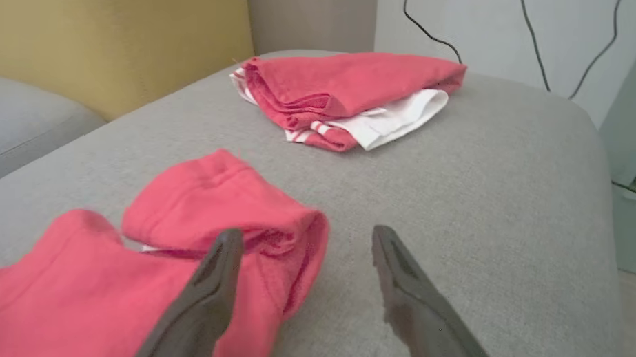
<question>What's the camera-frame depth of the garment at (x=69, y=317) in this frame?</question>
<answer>0.128 metres</answer>
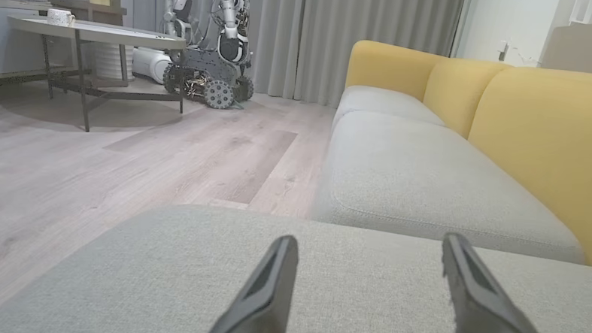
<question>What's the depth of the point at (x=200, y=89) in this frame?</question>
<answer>2.917 metres</answer>
